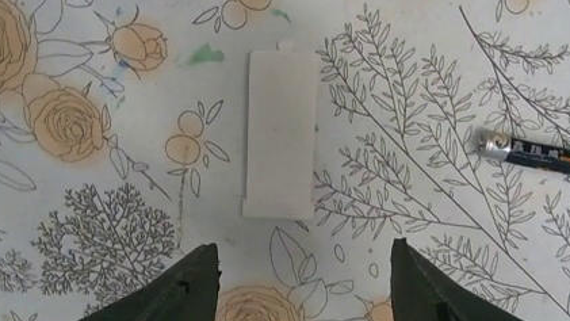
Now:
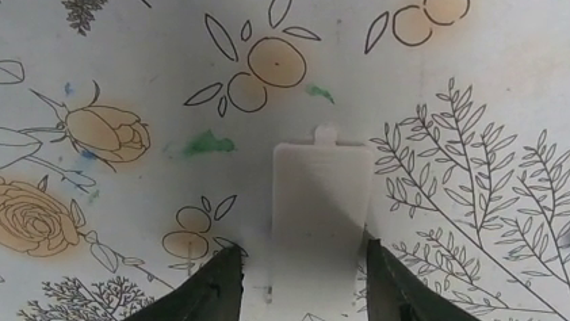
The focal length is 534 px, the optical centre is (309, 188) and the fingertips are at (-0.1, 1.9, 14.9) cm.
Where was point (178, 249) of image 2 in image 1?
[176, 154]
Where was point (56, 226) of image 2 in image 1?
[88, 130]
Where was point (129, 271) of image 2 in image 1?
[136, 177]
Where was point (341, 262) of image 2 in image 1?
[301, 168]
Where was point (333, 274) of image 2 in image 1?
[296, 181]
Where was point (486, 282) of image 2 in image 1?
[417, 191]
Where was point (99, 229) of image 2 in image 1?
[119, 133]
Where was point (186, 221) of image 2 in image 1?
[185, 125]
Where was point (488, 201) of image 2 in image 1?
[405, 107]
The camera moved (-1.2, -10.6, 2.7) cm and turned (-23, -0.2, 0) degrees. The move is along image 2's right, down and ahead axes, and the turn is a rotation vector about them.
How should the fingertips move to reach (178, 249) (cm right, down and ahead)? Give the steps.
Same point in image 1: (176, 154)
Lens distortion: small
Without the rotation = (176, 154) rotated by (23, 0.2, 0) degrees = (163, -80)
Disparity in y = -80 - 249 = -329 px
Pixels from centre = -80 - 188 = -268 px
Depth = (focal length * move down - pixels from centre * move ahead) / disparity = (534 * (-10.6) - (-268) * 2.7) / (-329) = (-5660.4 - (-723.6)) / (-329) = -4936.8 / (-329) = 15.0 cm
Right of the camera = (x - centre x) * depth / focal length = (178 - 309) * 15.0 / 534 = -3.7 cm
Down from the camera = (y - centre y) * depth / focal length = (249 - 188) * 15.0 / 534 = 1.7 cm
From the fingertips = (right, down, depth) - fingertips = (-3.7, 1.7, 15.0) - (-0.1, 1.9, 14.9) = (-3.6, -0.2, 0.1) cm
Between the fingers? maybe
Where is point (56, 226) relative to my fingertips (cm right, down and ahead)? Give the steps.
Same point in image 1: (88, 130)
Lens distortion: small
Without the rotation = (88, 130) rotated by (23, 0.2, 0) degrees = (60, -110)
Disparity in y = -110 - 226 = -336 px
Pixels from centre = -110 - 188 = -298 px
Depth = (focal length * move down - pixels from centre * move ahead) / disparity = (534 * (-10.6) - (-298) * 2.7) / (-336) = (-5660.4 - (-804.6)) / (-336) = -4855.8 / (-336) = 14.5 cm
Right of the camera = (x - centre x) * depth / focal length = (56 - 309) * 14.5 / 534 = -6.9 cm
Down from the camera = (y - centre y) * depth / focal length = (226 - 188) * 14.5 / 534 = 1.0 cm
From the fingertips = (right, down, depth) - fingertips = (-6.9, 1.0, 14.5) - (-0.1, 1.9, 14.9) = (-6.8, -0.9, -0.4) cm
Between the fingers? no
